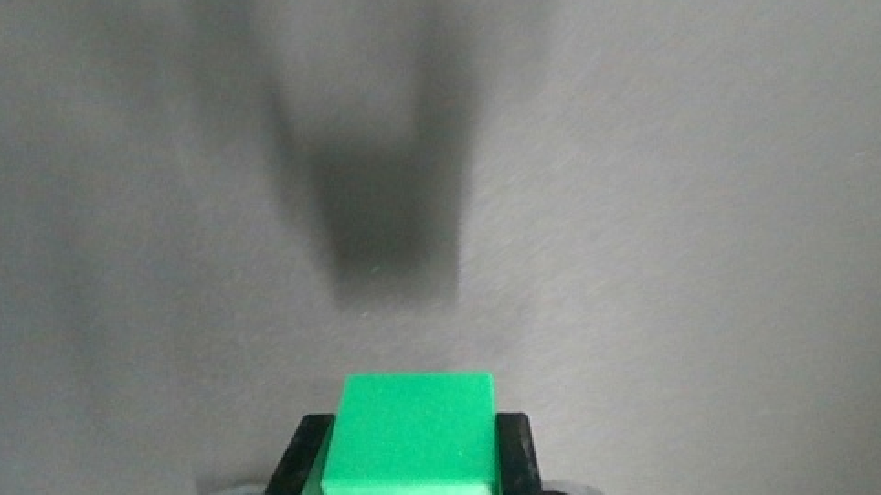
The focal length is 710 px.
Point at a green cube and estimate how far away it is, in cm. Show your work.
Position in the image: (412, 473)
Edge pixels: (324, 488), (496, 488)
Size in the image = 496 - 324 = 172 px
True size ≈ 3.3 cm
Distance = focal length · true size / size in the image = 710 · 3.3 / 172 = 13.6 cm
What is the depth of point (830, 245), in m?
0.203
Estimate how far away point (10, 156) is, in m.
0.183
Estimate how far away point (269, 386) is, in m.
0.222
